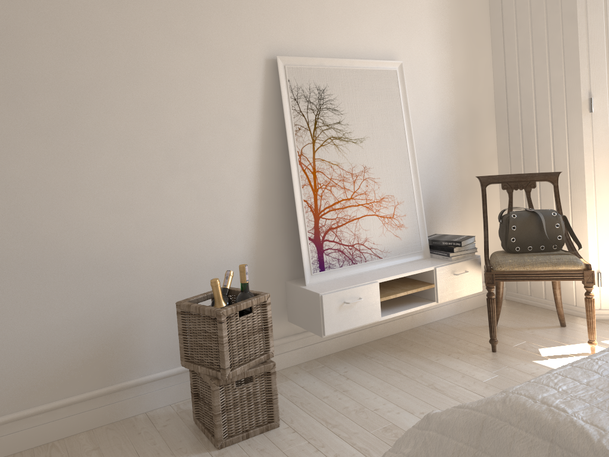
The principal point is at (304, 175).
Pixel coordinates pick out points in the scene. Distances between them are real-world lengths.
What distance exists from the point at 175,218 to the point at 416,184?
55.7 inches

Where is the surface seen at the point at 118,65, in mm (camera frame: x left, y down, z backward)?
(813, -483, -2295)

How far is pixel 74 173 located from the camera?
2.20 m

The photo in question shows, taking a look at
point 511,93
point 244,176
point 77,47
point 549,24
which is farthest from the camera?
point 511,93

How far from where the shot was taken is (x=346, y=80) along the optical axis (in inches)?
114

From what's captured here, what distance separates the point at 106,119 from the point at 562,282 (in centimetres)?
281

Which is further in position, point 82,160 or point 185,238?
point 185,238

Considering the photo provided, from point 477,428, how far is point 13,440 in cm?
183

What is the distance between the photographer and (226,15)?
2560mm

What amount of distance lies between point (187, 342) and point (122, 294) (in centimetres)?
40

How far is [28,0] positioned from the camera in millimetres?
2113

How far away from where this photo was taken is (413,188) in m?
3.05

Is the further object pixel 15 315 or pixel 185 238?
pixel 185 238

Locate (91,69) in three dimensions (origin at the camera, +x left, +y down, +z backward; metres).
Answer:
(0.91, -0.45, -2.24)

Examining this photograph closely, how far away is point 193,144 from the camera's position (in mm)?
2474

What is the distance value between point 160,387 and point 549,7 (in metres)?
3.03

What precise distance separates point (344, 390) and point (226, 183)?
1115mm

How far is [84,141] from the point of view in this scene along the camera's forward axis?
7.29ft

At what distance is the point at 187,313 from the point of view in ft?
6.92

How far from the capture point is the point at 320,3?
9.34 ft

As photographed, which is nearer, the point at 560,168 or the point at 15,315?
the point at 15,315

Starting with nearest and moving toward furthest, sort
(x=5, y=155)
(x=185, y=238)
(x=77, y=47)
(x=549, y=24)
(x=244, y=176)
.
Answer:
(x=5, y=155) → (x=77, y=47) → (x=185, y=238) → (x=244, y=176) → (x=549, y=24)

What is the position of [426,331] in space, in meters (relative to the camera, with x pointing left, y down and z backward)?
(-0.72, 0.92, -3.11)
